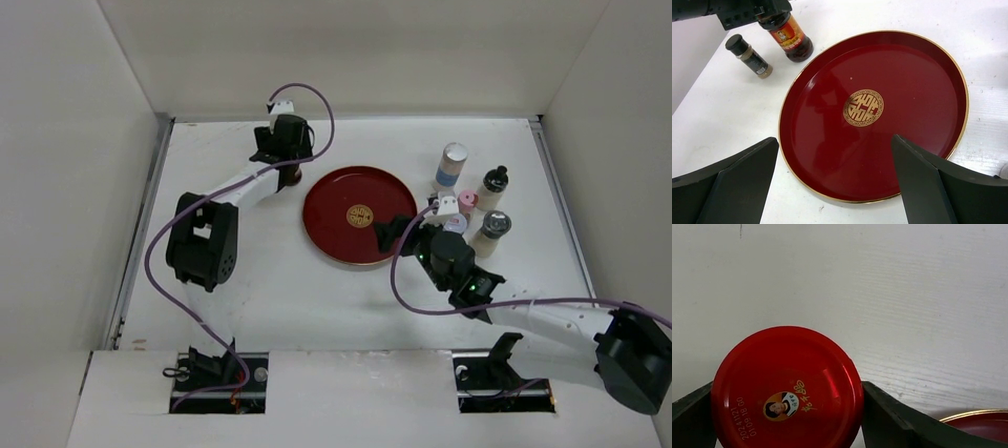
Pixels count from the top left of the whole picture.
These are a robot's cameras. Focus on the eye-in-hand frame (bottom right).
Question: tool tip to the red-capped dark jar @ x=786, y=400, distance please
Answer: 2.7 centimetres

